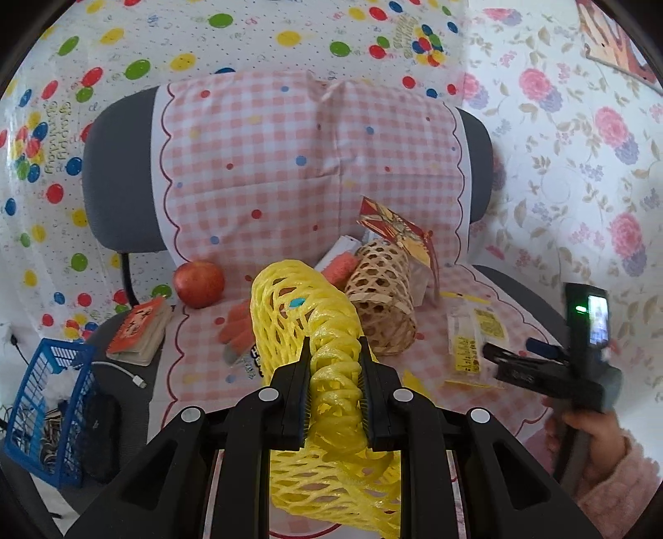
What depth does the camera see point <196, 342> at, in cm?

about 29.0 centimetres

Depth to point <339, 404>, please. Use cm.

about 8.2 centimetres

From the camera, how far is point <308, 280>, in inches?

about 5.3 inches

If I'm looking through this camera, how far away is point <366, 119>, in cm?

about 35.3 centimetres

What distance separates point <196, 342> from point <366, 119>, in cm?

about 41.9 centimetres

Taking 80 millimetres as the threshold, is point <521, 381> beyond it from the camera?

yes

